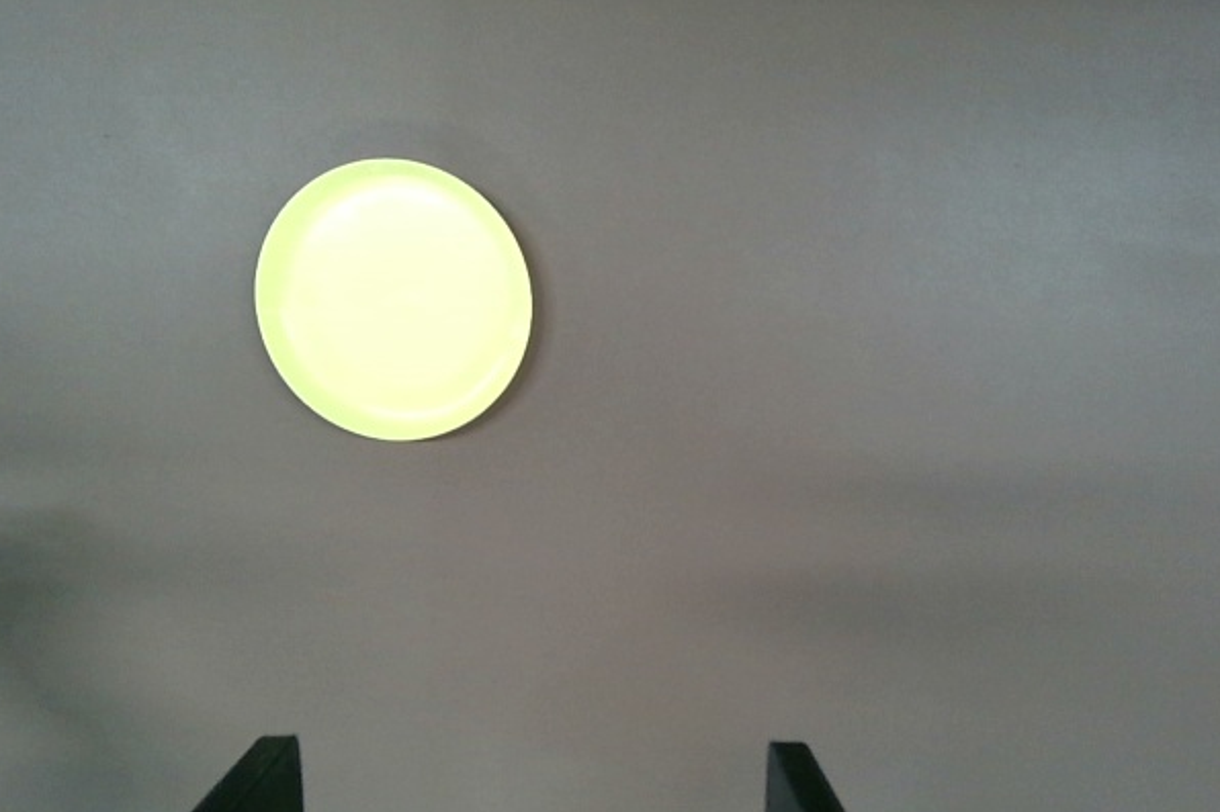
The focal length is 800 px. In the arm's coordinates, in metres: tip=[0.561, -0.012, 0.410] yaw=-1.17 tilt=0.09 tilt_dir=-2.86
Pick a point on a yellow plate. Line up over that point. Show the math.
Yellow plate: at (396, 299)
Where the gripper would land: (579, 442)
Offset right in the picture ~ -0.123 m
Offset up in the picture ~ 0.102 m
Picture right, in the arm's axes = (cos(yaw), sin(yaw)) = (cos(-1.17), sin(-1.17)) = (0.390, -0.921)
Picture up, in the arm's axes = (-sin(yaw), cos(yaw)) = (0.921, 0.390)
Move = offset right * picture right + offset up * picture up = -0.123 * (0.390, -0.921) + 0.102 * (0.921, 0.390) = (0.046, 0.153) m
New position = tip + move = (0.561, -0.012) + (0.046, 0.153) = (0.607, 0.141) m
Distance to move = sqrt(0.046**2 + 0.153**2) = 0.160 m
Lined up to begin with (within 0.02 m)? 0.160 >= 0.02, so no
